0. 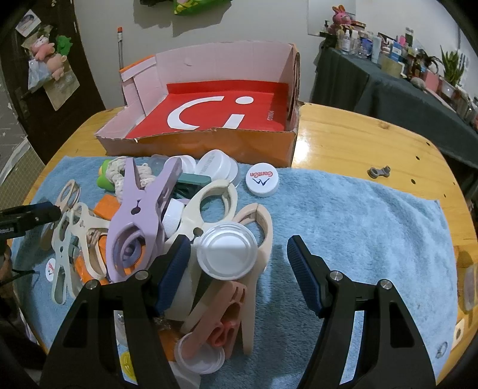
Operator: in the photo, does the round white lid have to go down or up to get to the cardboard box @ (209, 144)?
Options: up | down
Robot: up
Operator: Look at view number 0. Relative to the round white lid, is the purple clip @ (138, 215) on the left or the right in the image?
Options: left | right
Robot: left
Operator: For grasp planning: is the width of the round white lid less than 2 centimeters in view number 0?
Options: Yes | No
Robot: No
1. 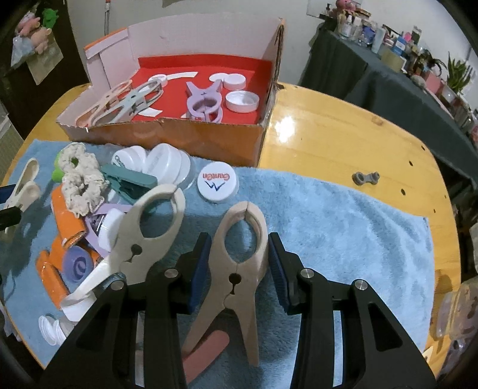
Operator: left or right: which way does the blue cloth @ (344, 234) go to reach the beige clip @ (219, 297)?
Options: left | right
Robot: left
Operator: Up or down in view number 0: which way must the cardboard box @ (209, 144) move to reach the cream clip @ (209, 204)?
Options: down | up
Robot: down
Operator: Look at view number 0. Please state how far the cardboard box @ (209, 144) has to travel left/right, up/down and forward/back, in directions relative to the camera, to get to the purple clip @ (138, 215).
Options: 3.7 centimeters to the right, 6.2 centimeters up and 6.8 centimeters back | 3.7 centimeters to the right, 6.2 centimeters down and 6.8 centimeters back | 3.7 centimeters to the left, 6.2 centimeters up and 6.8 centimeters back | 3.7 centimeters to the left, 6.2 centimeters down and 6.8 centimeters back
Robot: 3.7 centimeters to the left, 6.2 centimeters down and 6.8 centimeters back
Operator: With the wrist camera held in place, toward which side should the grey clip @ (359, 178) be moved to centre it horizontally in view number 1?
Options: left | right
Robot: left
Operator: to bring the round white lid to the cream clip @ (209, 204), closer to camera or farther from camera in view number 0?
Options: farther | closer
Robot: farther
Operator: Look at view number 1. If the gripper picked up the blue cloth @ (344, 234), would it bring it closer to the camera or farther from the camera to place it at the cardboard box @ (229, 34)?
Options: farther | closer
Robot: farther
